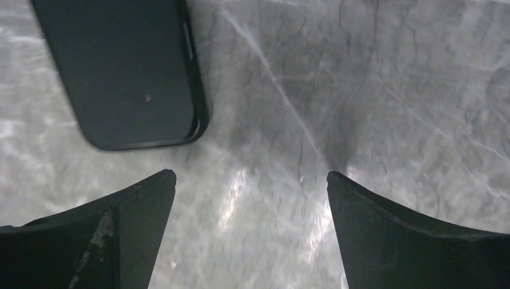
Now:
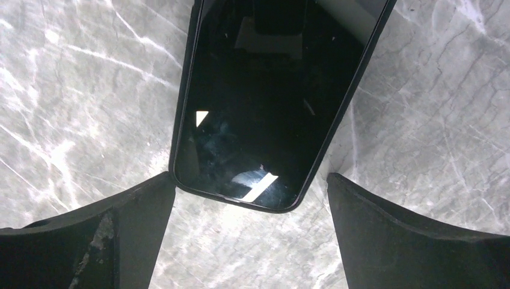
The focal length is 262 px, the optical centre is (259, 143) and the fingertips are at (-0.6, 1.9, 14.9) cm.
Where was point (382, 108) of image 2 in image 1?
[312, 86]
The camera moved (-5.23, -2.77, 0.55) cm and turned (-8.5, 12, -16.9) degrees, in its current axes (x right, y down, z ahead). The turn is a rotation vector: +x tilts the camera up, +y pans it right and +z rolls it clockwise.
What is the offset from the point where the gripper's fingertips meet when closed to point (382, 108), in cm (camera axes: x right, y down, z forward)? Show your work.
Same point in image 1: (312, 86)
Lens distortion: small
Corrected for the turn = (312, 86) rotated by (8.5, -12, 16.9) degrees = (278, 57)
Shift in x = 278 − 382 = -104 px
Pixels from centre = 278 − 259 = 19 px
Depth = (focal length × move right − pixels from centre × move ahead) ÷ shift = (262 × (-5.23) − 19 × 0.55) ÷ (-104) = (-1370.26 − 10.45) ÷ (-104) = -1380.71 ÷ (-104) = 13.3 cm
Right of the camera = (x − centre x) × depth ÷ focal length = (382 − 259) × 13.3 ÷ 262 = 6.2 cm
Down from the camera = (y − centre y) × depth ÷ focal length = (108 − 143) × 13.3 ÷ 262 = -1.8 cm
From the fingertips = (right, down, depth) − fingertips = (6.2, -1.8, 13.3) − (-0.6, 1.9, 14.9) = (6.8, -3.7, -1.6) cm
Between the fingers? no
